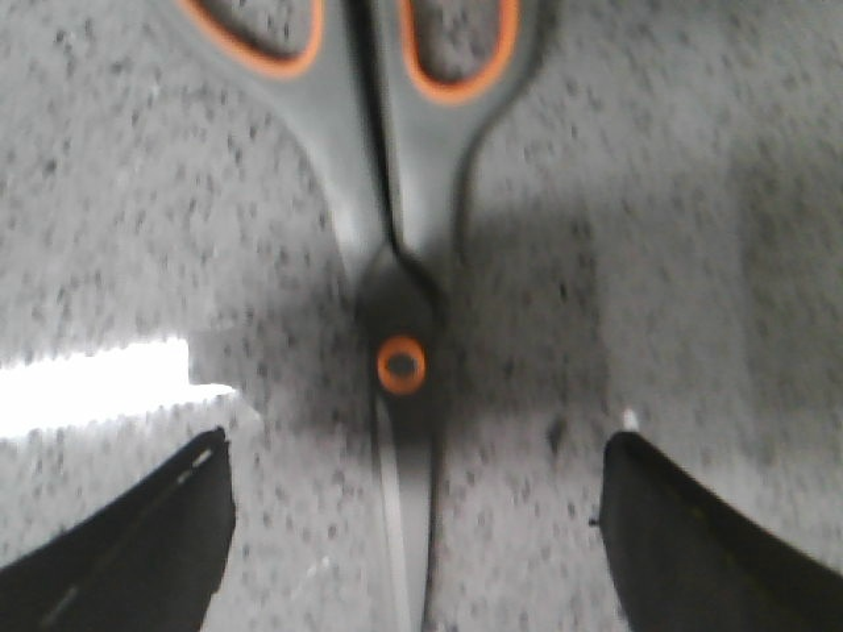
How far apart are the jaw tips and the scissors in m? Round it.
about 0.07 m
In image terms, is the handle at (311,88) left of the end effector? (yes/no)
yes
What is the depth gap between the gripper fingertips and the handle at (311,88), along the approach direction only in m? Round it.
about 0.04 m
